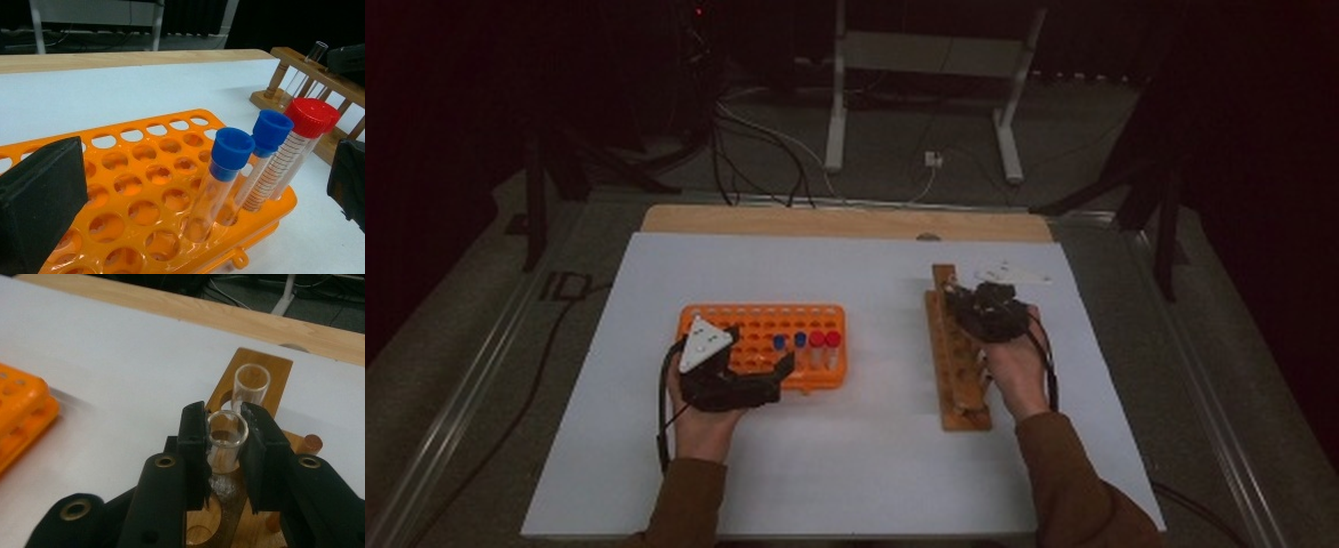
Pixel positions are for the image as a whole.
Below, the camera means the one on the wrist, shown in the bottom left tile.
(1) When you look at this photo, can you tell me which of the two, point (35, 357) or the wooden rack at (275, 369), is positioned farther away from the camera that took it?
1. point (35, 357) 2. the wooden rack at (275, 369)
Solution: 1. point (35, 357)
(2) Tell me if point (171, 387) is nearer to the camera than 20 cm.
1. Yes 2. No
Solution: 2. No
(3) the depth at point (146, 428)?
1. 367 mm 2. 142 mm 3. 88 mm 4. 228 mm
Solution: 4. 228 mm
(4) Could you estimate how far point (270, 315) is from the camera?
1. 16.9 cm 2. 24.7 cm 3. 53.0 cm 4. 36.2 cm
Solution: 4. 36.2 cm
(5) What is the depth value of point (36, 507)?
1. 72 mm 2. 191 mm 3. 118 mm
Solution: 2. 191 mm
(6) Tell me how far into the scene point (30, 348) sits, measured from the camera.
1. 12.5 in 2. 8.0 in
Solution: 1. 12.5 in
